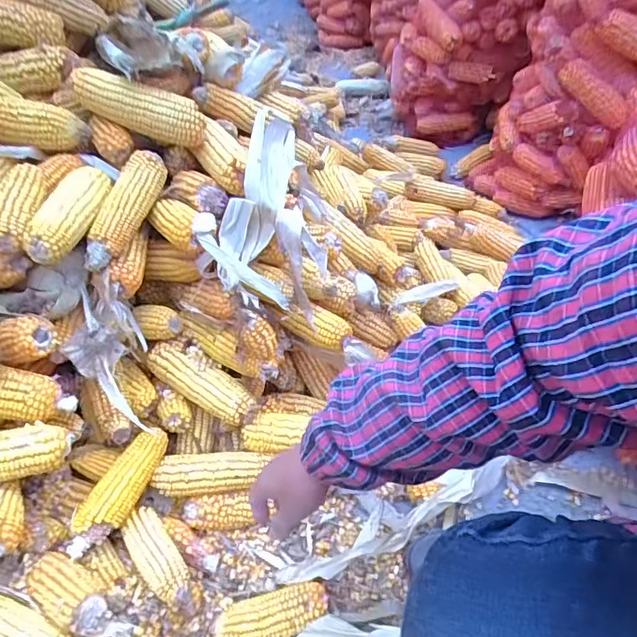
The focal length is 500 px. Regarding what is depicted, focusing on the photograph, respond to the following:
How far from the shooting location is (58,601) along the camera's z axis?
1.629 feet

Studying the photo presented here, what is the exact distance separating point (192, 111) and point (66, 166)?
159 mm

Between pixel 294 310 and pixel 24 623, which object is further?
pixel 294 310

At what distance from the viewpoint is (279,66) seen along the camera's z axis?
750 mm

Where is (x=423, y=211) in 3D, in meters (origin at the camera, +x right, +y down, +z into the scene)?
(0.217, -0.220, 1.034)

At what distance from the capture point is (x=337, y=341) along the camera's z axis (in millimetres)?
654

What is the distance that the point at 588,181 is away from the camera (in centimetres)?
57.2

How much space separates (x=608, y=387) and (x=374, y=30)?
1.291 m

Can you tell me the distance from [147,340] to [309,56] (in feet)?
3.789

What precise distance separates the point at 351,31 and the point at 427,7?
627 mm

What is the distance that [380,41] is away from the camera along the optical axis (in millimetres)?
1290

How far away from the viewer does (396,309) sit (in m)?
0.799

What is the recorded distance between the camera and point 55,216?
1.676 ft

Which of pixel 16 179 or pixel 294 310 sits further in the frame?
pixel 294 310

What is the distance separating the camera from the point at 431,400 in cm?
35.2

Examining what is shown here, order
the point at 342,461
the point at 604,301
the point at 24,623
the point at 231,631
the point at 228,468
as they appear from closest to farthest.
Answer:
the point at 604,301 → the point at 342,461 → the point at 24,623 → the point at 231,631 → the point at 228,468

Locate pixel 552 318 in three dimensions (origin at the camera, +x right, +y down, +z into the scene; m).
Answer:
(0.128, 0.000, 0.275)

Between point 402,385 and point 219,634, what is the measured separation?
37.5cm

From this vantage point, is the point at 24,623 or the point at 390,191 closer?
the point at 24,623

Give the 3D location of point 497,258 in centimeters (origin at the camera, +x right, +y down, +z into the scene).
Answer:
(33.4, -11.1, 93.4)

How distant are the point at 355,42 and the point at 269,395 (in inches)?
44.82

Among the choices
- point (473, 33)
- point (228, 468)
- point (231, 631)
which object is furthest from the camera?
point (473, 33)

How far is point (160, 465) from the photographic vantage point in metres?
0.615
